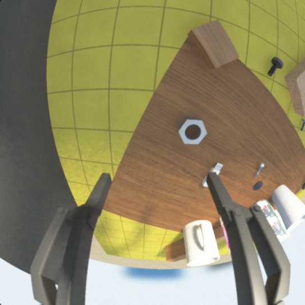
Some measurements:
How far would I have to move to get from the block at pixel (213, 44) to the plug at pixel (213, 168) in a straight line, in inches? 6.9 inches
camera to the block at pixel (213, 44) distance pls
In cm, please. 10.4 centimetres
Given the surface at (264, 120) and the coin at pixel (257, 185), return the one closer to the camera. the surface at (264, 120)
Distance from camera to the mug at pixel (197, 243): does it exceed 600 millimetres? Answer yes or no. no
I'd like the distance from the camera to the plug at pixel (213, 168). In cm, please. 20.0 centimetres
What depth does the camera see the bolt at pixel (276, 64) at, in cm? 10.4 centimetres
